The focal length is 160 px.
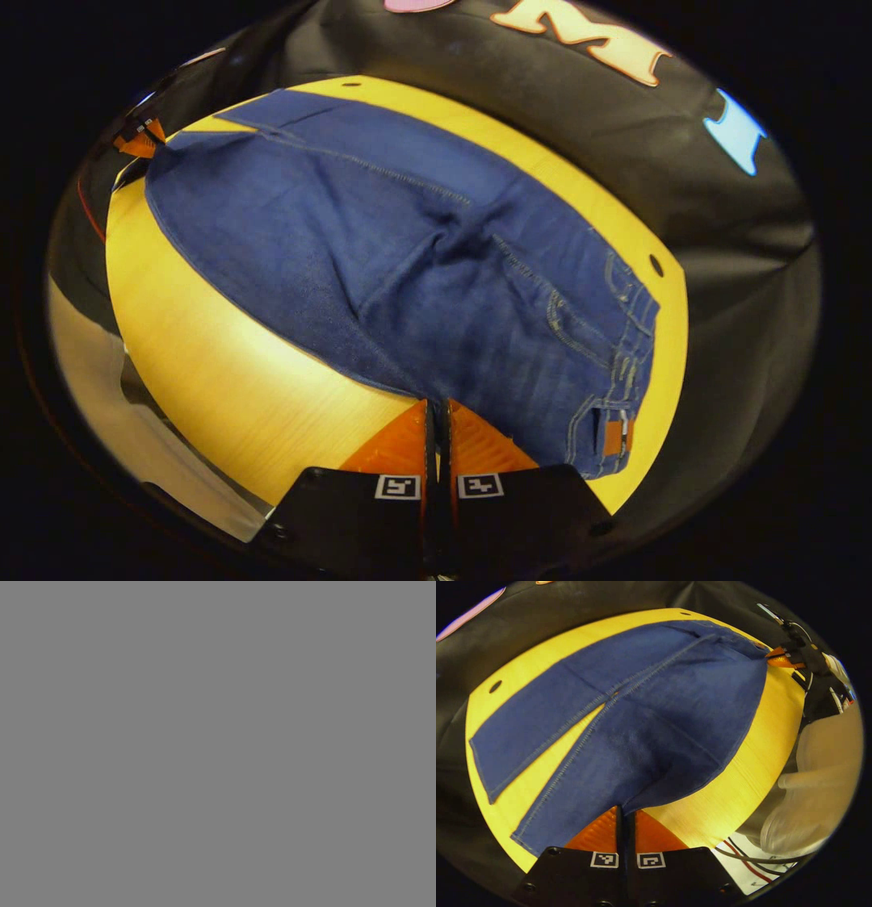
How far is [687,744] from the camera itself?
0.195 m

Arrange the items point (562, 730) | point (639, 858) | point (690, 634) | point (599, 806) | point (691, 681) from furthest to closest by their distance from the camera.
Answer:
point (690, 634)
point (691, 681)
point (562, 730)
point (599, 806)
point (639, 858)

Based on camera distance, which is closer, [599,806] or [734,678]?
[599,806]

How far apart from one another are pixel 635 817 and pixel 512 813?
193 mm

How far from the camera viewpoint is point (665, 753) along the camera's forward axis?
0.190 metres

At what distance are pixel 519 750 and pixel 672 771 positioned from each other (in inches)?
8.96

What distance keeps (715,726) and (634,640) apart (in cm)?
28.2

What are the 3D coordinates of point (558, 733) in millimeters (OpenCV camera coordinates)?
(-132, -17, 192)

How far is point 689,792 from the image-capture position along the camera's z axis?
0.567 ft

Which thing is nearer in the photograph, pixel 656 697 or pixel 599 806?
pixel 599 806

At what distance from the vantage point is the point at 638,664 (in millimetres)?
250

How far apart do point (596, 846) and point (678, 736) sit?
164mm

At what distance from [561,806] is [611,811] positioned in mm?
80

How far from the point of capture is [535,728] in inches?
7.65

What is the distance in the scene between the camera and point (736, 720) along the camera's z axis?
216 mm

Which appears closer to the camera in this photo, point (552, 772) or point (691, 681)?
point (552, 772)

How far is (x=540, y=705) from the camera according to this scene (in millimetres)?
211

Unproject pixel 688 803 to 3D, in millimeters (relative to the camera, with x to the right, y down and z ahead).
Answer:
(43, 79, 174)

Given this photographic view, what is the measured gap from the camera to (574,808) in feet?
0.506

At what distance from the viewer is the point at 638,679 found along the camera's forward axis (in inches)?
9.18

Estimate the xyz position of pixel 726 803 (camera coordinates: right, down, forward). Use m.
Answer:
(0.095, 0.085, 0.176)

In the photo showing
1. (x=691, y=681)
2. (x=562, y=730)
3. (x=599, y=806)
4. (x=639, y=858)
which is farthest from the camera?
(x=691, y=681)

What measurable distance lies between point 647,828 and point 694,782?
93mm
